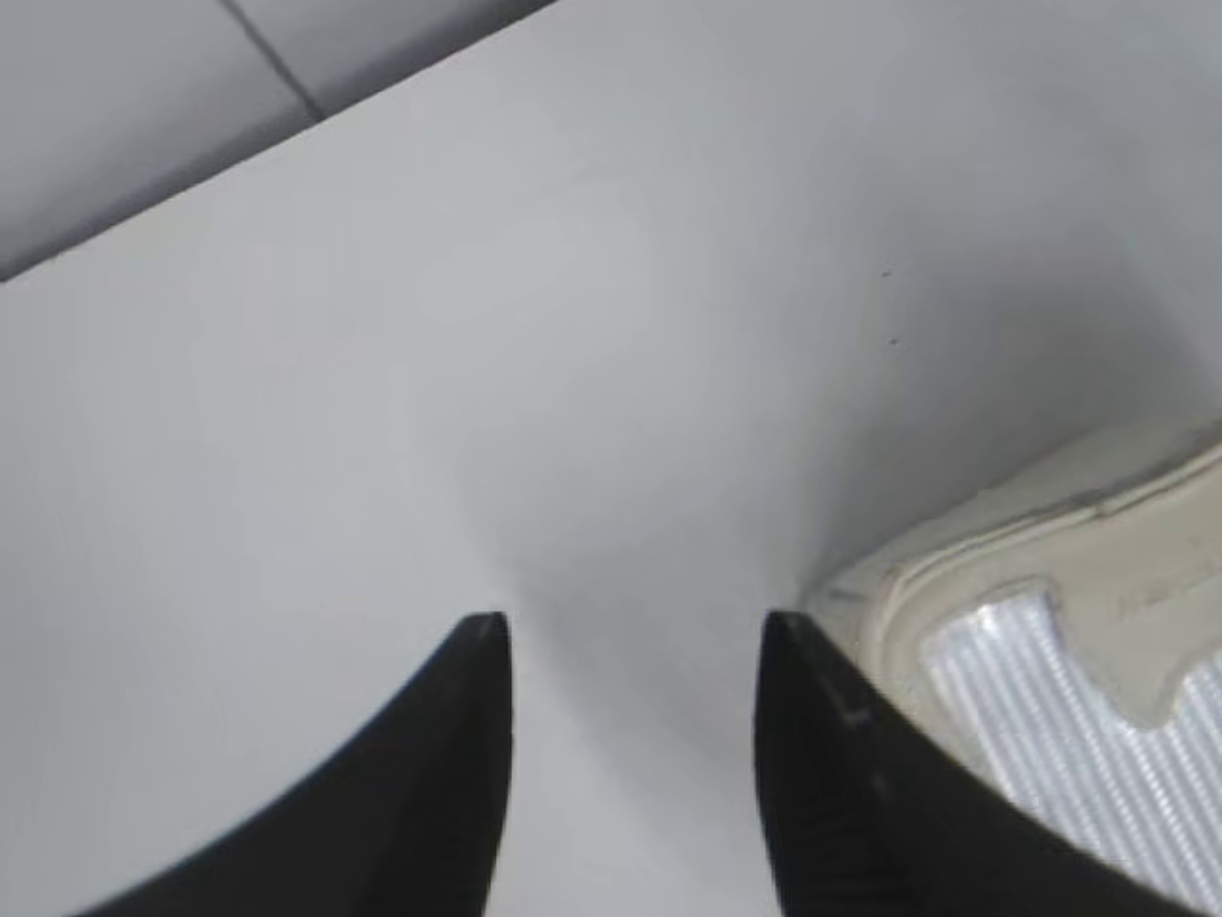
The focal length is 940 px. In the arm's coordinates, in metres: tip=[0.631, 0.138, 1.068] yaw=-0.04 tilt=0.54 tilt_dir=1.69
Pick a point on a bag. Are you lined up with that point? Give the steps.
Bag: at (1060, 631)
Going straight down, the gripper lands at: (684, 620)
Offset right in the picture ≈ 0.105 m
Offset up in the picture ≈ 0.004 m
Picture right, in the arm's axes = (cos(yaw), sin(yaw)) = (cos(-0.04), sin(-0.04)) = (0.999, -0.040)
Picture up, in the arm's axes = (-sin(yaw), cos(yaw)) = (0.040, 0.999)
Move = offset right × picture right + offset up × picture up = 0.105 × (0.999, -0.040) + 0.004 × (0.040, 0.999) = (0.105, 0.000) m
Goal = tip + move = (0.631, 0.138) + (0.105, 0.000) = (0.736, 0.138) m
Distance to move = √(0.105² + 0.000²) = 0.105 m
Lined up (within 0.02 m)? 0.105 ≥ 0.02, so no
